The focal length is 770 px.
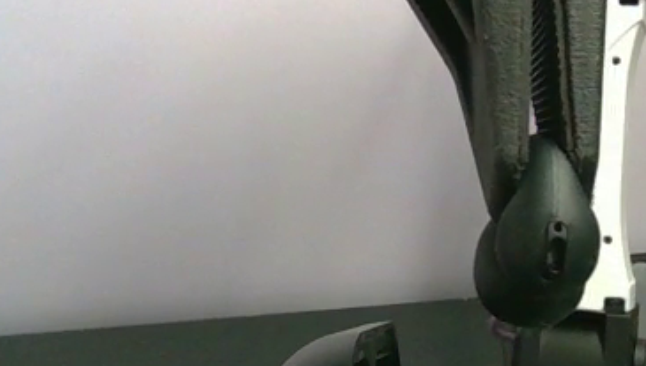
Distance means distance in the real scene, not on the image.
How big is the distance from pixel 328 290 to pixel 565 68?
762 millimetres

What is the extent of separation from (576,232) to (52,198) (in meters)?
0.81

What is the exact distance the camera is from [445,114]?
2.507 feet

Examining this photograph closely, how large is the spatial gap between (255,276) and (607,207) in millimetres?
478

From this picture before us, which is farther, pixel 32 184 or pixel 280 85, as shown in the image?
pixel 32 184

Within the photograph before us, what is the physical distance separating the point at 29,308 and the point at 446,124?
48.4cm

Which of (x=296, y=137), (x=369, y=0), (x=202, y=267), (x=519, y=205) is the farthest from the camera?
(x=202, y=267)

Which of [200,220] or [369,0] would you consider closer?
[369,0]

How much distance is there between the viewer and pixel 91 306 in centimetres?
88.6

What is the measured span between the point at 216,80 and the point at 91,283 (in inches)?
10.40

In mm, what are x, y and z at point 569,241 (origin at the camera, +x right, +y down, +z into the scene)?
(29, 7, 88)

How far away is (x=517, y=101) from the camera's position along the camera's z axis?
0.320 feet

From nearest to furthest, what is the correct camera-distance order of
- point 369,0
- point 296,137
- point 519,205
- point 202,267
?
point 519,205 → point 369,0 → point 296,137 → point 202,267

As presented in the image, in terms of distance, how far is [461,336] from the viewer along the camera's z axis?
0.72 metres

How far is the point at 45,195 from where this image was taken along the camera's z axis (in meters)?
0.84

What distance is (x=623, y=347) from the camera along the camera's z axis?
44.0 cm

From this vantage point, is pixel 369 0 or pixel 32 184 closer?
pixel 369 0

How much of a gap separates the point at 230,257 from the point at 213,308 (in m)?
0.07

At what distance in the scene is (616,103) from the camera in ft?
1.45

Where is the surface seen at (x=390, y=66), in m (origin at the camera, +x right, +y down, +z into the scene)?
(0.067, -0.114, 0.754)

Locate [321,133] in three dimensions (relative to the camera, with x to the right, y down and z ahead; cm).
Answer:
(0.1, -5.0, 78.7)

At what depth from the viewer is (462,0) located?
121 millimetres

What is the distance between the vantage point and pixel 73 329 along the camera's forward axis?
0.90 meters
